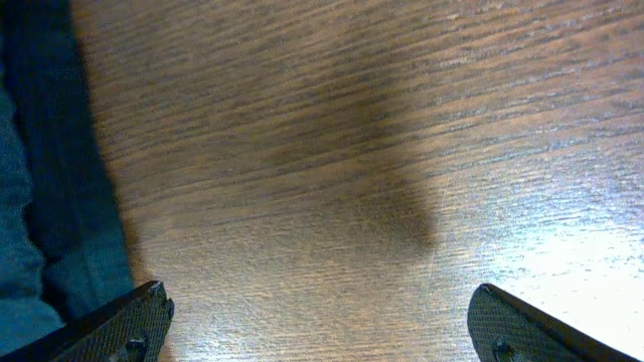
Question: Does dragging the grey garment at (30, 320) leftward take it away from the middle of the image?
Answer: Yes

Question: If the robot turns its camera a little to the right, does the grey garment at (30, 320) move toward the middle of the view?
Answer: No

